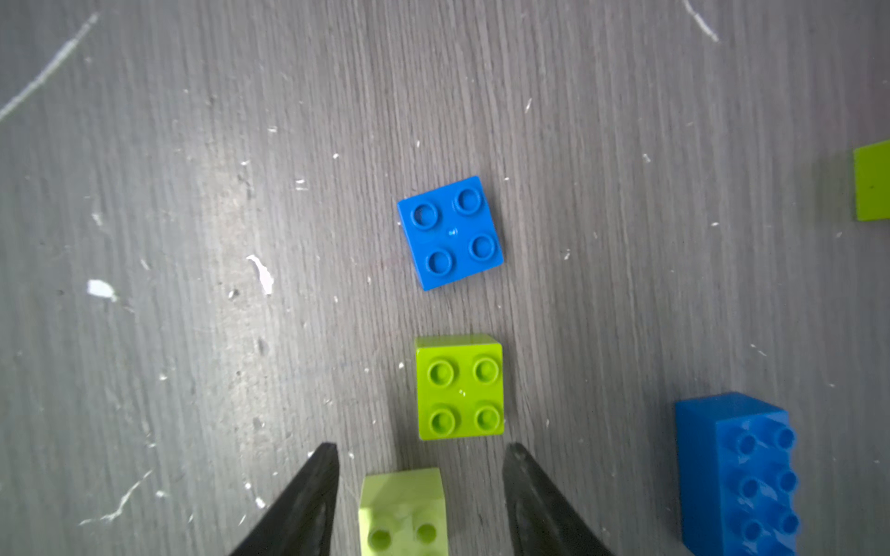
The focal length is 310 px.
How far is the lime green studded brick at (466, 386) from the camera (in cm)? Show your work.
Real span ≈ 3.1 cm
Edge pixels: (416, 389), (503, 385)
Span in pixels = √((503 − 416)² + (389 − 385)²) = 87 px
Distance from the camera = focal length × real span / span in pixels = 310 × 3.1 / 87 = 11.0 cm
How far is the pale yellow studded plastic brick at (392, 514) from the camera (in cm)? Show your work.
Real span ≈ 3.1 cm
Edge pixels: (358, 517), (445, 511)
Span in pixels = √((445 − 358)² + (517 − 511)²) = 87 px
Distance from the camera = focal length × real span / span in pixels = 310 × 3.1 / 87 = 11.0 cm
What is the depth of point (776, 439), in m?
0.118
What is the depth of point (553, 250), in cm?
13.3
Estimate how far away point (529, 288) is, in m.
0.133
